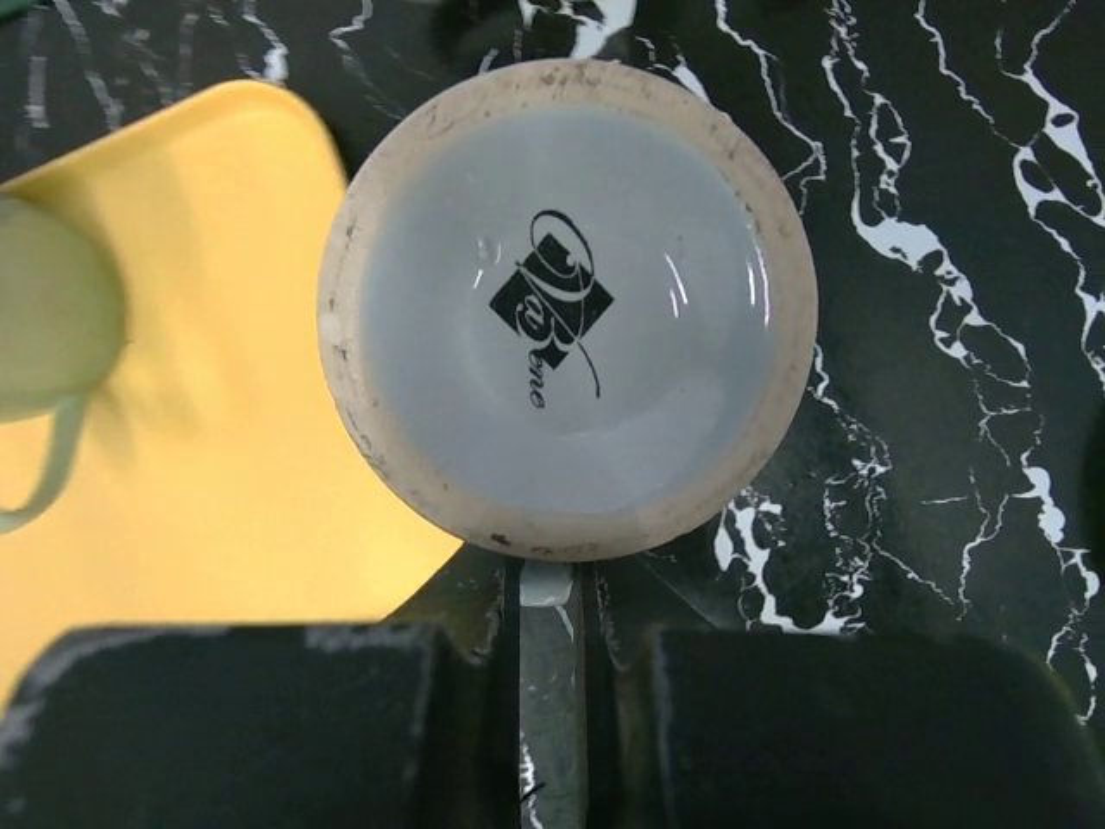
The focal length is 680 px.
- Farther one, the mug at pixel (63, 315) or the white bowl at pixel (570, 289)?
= mug
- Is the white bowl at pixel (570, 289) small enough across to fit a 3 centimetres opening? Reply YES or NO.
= NO
